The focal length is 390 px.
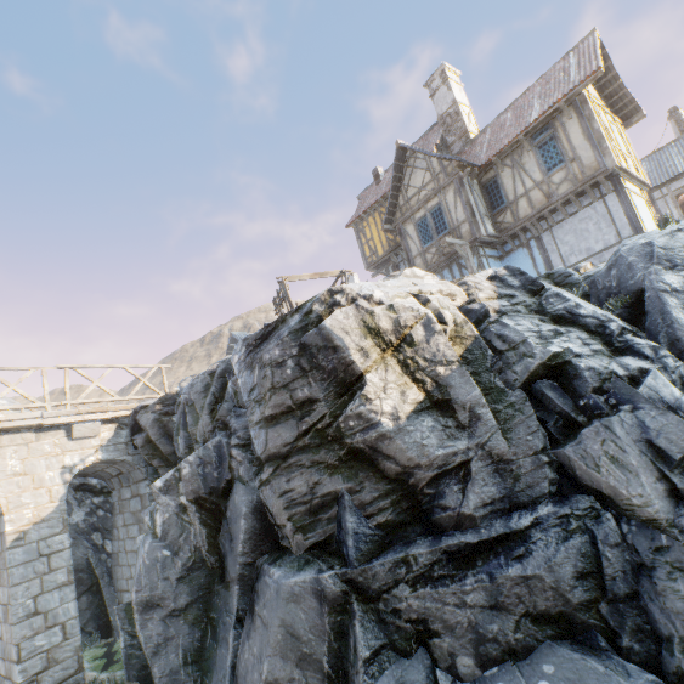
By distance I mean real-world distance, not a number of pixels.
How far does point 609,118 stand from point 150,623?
2122 centimetres

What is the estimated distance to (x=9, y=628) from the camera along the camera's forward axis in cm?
842

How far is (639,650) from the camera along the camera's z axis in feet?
14.8

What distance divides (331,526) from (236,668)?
292 centimetres

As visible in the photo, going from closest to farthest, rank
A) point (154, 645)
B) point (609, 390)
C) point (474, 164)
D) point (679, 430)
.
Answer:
point (679, 430), point (609, 390), point (154, 645), point (474, 164)

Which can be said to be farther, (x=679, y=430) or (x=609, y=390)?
(x=609, y=390)

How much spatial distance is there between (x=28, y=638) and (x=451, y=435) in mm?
9888

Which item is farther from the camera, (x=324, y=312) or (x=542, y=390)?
(x=324, y=312)

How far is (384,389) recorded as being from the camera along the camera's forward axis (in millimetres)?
6311

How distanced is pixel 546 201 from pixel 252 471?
14365 mm

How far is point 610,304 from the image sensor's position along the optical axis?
25.3 feet

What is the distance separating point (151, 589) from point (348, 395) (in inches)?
227

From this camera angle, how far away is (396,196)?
62.8ft

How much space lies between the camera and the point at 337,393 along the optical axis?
262 inches

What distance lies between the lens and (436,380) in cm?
630

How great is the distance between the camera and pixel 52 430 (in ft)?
32.6

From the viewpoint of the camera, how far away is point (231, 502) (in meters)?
7.37

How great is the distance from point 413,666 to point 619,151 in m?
16.9

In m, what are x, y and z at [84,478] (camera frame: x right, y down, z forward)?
(-8.31, 4.44, 12.78)

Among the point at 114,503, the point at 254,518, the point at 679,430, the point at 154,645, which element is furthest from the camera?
the point at 114,503

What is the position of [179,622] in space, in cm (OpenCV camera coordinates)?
(-313, 544, 743)

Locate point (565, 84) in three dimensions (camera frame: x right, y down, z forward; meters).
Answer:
(8.17, -9.35, 14.23)

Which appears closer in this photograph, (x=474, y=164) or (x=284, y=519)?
(x=284, y=519)
